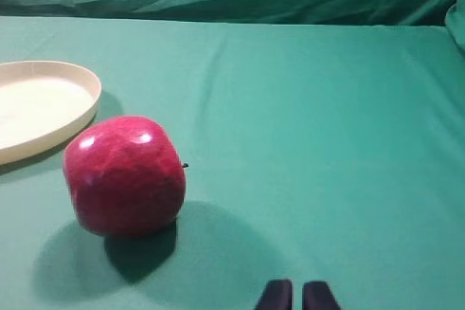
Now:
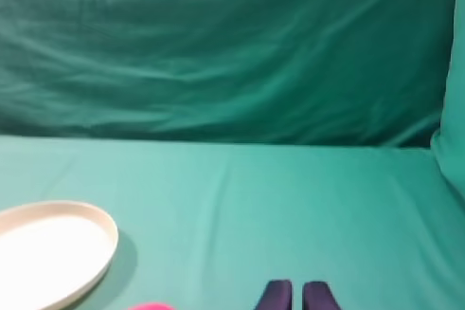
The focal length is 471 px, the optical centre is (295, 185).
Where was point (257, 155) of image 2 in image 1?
[255, 31]
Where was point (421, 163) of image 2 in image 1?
[435, 38]
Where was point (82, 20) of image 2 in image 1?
out of view
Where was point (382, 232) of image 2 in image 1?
[391, 93]
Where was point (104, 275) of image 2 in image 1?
[86, 125]
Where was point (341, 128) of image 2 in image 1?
[347, 7]
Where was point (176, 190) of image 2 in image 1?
[166, 58]
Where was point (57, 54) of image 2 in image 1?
out of view
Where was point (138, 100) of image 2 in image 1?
out of view
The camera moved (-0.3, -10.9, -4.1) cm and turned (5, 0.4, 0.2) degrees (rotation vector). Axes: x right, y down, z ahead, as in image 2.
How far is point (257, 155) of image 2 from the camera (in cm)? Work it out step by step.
In image 1: (255, 31)
Lens distortion: small
Corrected for the turn = (255, 31) rotated by (-5, -0.4, -0.2) degrees = (252, 75)
Shift in y = 75 − 155 = -80 px
Pixels from centre = 75 − 185 = -110 px
Depth = (focal length × move down − pixels from centre × move ahead) ÷ shift = (471 × (-10.9) − (-110) × (-4.1)) ÷ (-80) = (-5133.9 − 451) ÷ (-80) = -5584.9 ÷ (-80) = 69.8 cm
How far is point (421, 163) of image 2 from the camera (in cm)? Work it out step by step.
In image 1: (435, 38)
Lens distortion: small
Corrected for the turn = (435, 38) rotated by (-5, -0.4, -0.2) degrees = (428, 82)
Shift in y = 82 − 163 = -81 px
Pixels from centre = 82 − 185 = -103 px
Depth = (focal length × move down − pixels from centre × move ahead) ÷ shift = (471 × (-10.9) − (-103) × (-4.1)) ÷ (-81) = (-5133.9 − 422.3) ÷ (-81) = -5556.2 ÷ (-81) = 68.6 cm
